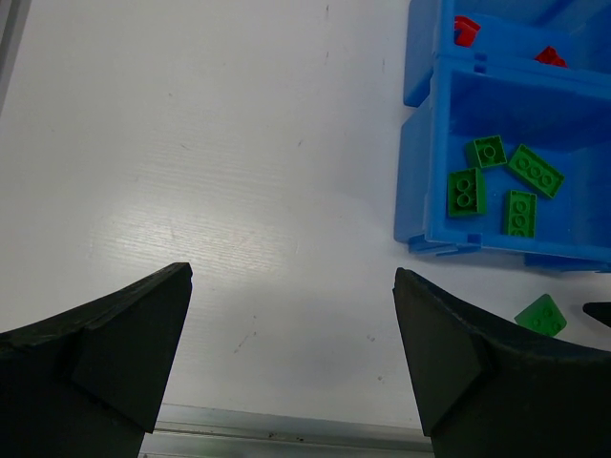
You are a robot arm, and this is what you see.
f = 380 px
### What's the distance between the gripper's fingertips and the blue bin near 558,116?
Approx. 345 mm

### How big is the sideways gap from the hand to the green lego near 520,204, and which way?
239 mm right

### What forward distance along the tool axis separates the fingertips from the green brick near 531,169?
Approx. 232 mm

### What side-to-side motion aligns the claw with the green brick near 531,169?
251 mm right

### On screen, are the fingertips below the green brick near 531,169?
Yes

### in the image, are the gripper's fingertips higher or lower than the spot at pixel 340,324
Higher

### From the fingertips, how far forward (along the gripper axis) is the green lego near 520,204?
Approx. 200 mm

